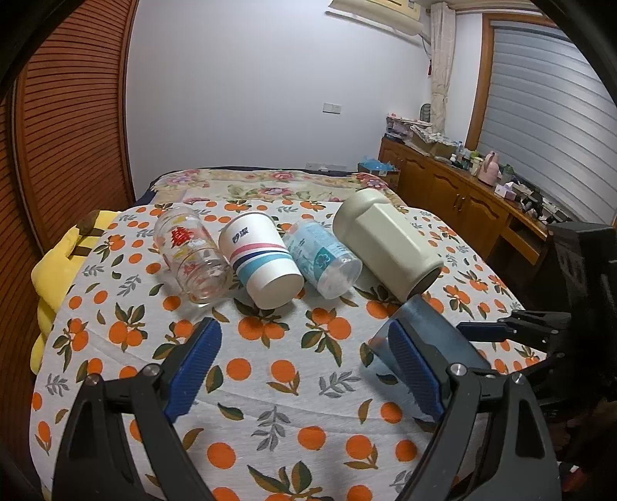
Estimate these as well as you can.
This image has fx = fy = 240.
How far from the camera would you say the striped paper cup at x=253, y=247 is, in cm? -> 22.0 cm from the camera.
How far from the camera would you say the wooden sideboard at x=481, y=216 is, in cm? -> 118.7 cm from the camera.
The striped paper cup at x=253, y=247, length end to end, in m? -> Approximately 0.102 m.
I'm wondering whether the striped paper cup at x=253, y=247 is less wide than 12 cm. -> Yes.
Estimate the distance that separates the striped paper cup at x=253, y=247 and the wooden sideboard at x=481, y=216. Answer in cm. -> Estimated: 152.0 cm.
